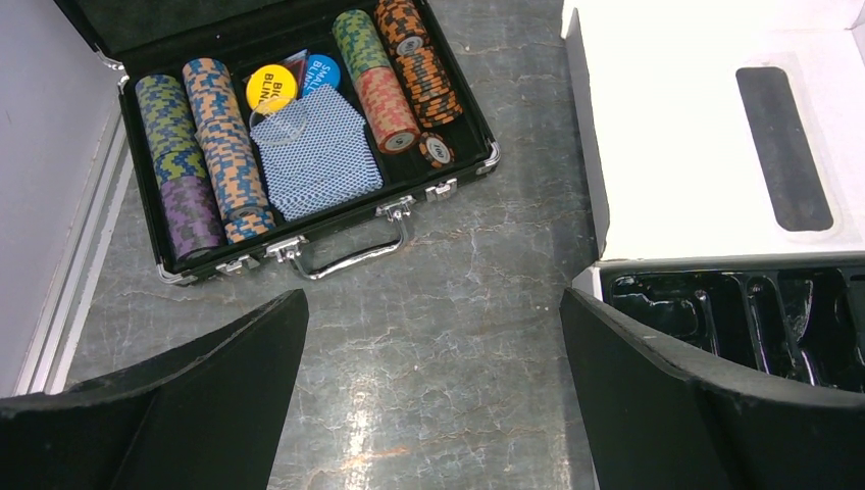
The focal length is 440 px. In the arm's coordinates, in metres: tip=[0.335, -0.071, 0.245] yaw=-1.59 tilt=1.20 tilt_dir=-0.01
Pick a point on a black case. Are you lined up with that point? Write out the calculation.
Black case: at (145, 35)
Where the gripper would land if it went straight down: (438, 356)
Offset right in the picture ≈ -0.265 m
Offset up in the picture ≈ 0.277 m
Picture right, in the arm's axes = (cos(yaw), sin(yaw)) = (cos(-1.59), sin(-1.59)) = (-0.019, -1.000)
Picture up, in the arm's axes = (-sin(yaw), cos(yaw)) = (1.000, -0.019)
Move = offset right * picture right + offset up * picture up = -0.265 * (-0.019, -1.000) + 0.277 * (1.000, -0.019) = (0.282, 0.260) m
New position = tip + move = (0.335, -0.071) + (0.282, 0.260) = (0.617, 0.189) m
Distance to move = sqrt(0.282^2 + 0.260^2) = 0.384 m
Lined up (within 0.02 m)? 0.384 >= 0.02, so no
